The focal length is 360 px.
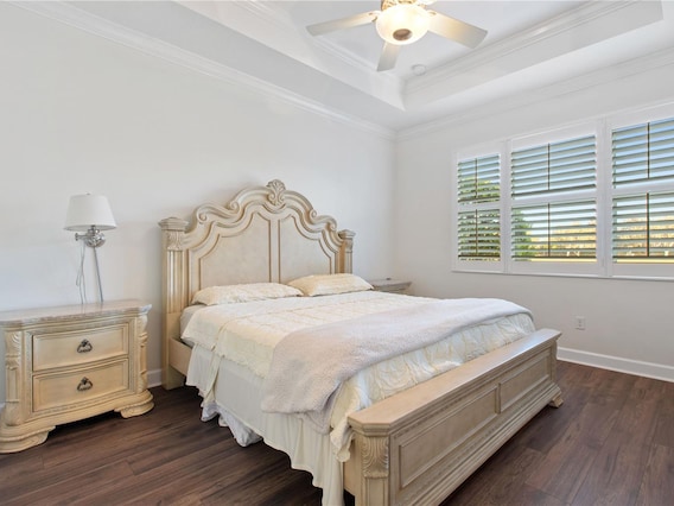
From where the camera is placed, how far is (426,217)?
15.6 feet

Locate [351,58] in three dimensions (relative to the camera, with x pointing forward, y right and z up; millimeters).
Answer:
(3610, 152, 1929)

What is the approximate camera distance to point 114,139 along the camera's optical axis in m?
2.84

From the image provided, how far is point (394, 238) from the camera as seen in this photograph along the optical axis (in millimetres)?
5131

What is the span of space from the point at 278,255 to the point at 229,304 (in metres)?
0.98

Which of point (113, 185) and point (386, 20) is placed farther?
point (113, 185)

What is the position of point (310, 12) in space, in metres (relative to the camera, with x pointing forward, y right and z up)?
(2.99, -0.21, 1.97)

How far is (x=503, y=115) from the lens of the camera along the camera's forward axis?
3997 mm

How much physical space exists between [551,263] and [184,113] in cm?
377

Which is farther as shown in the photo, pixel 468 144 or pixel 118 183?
pixel 468 144

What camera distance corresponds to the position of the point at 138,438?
221cm

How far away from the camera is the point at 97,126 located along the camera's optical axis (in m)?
2.78

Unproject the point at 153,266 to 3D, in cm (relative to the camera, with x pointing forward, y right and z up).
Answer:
(306, -150, -11)

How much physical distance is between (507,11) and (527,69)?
573 mm

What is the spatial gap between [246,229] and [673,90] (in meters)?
3.89

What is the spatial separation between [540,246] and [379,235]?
197 centimetres

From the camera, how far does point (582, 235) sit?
3.44 meters

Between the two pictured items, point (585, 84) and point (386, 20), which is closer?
point (386, 20)

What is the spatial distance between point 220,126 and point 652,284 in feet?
13.4

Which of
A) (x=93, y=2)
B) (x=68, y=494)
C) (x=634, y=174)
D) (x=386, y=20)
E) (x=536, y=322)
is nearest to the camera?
(x=68, y=494)

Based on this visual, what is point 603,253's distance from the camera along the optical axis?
130 inches

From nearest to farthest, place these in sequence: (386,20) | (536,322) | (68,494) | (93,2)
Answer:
(68,494)
(386,20)
(93,2)
(536,322)

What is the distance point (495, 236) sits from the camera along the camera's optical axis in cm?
408
